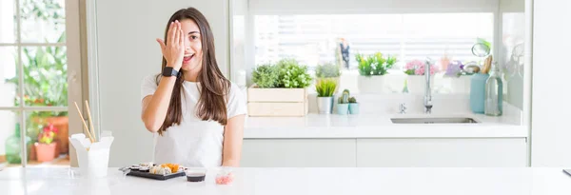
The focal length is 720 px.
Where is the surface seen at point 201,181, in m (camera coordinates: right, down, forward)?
(-0.27, 0.26, 2.28)

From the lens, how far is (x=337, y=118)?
12.9ft

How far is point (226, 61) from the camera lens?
3.68 metres

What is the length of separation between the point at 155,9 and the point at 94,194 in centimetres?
171

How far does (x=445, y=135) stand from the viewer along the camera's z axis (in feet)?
11.6

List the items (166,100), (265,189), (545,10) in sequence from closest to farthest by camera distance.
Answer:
(265,189)
(166,100)
(545,10)

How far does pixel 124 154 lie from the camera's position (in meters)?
3.73

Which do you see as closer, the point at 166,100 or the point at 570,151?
the point at 166,100

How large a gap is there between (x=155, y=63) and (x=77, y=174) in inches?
53.4

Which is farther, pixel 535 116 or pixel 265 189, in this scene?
pixel 535 116

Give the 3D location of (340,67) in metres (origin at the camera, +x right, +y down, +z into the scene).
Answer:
(0.33, -0.18, 4.38)

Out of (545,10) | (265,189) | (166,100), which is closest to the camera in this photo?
(265,189)

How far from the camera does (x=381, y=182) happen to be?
7.41 ft

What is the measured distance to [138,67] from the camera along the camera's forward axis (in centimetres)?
370

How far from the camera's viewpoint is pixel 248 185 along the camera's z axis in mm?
2225

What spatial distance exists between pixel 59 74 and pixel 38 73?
126 mm

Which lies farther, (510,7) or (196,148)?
(510,7)

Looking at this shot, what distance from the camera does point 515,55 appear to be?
3.72 meters

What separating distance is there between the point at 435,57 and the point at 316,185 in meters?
2.32

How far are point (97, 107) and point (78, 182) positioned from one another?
146 cm

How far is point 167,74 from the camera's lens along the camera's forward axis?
100 inches

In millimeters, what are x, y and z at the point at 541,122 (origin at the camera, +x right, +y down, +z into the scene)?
(1252, 121, 3539)

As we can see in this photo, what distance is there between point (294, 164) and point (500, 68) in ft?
4.52
